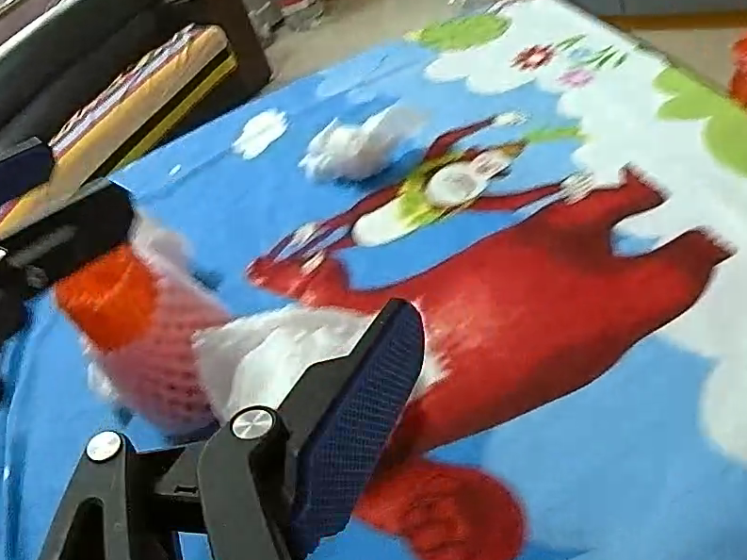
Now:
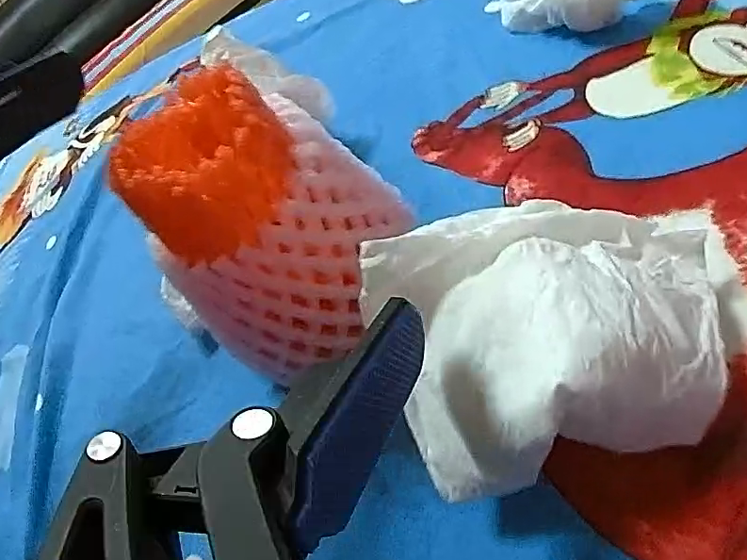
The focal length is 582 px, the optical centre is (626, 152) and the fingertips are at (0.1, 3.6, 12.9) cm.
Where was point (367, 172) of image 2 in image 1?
[206, 295]
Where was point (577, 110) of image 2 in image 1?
[348, 242]
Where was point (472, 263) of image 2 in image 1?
[252, 344]
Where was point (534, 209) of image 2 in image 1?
[291, 310]
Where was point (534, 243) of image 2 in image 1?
[284, 330]
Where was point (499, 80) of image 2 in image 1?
[303, 222]
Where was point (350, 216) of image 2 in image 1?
[194, 321]
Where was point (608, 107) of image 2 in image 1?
[367, 238]
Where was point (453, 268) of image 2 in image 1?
[242, 347]
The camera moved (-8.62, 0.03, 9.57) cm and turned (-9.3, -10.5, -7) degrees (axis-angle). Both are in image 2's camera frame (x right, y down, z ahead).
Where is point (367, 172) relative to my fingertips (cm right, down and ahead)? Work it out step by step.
In image 1: (206, 295)
Lens distortion: too large to triangulate
Depth ≈ 15.9 cm
Right of the camera ≈ -7.6 cm
Down from the camera ≈ 0.6 cm
From the fingertips = (right, down, depth) - fingertips = (-7.6, 0.6, 15.9) - (0.1, 3.6, 12.9) = (-7.7, -3.0, 3.0) cm
Would closing now pinch that exact spot? no
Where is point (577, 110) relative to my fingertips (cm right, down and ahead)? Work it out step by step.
In image 1: (348, 242)
Lens distortion: too large to triangulate
Depth ≈ 24.6 cm
Right of the camera = (x - centre x) × depth / focal length = (577 - 626) × 24.6 / 582 = -2.1 cm
Down from the camera = (y - centre y) × depth / focal length = (110 - 152) × 24.6 / 582 = -1.8 cm
From the fingertips = (right, down, depth) - fingertips = (-2.1, -1.8, 24.6) - (0.1, 3.6, 12.9) = (-2.2, -5.4, 11.7) cm
Would closing now pinch that exact spot? no
